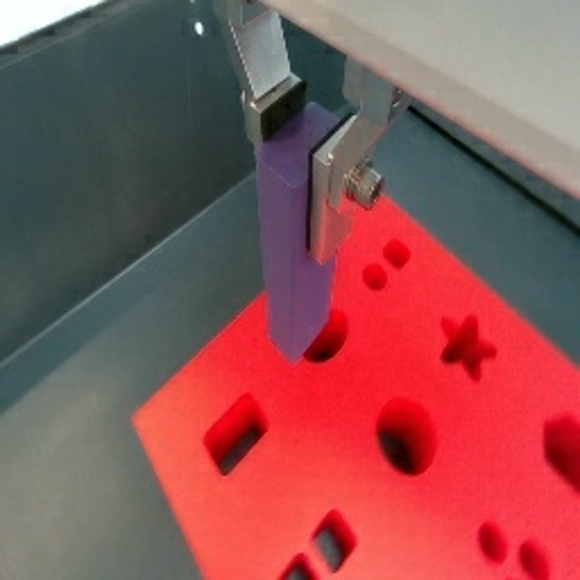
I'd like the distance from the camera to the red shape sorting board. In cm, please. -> about 21.7 cm
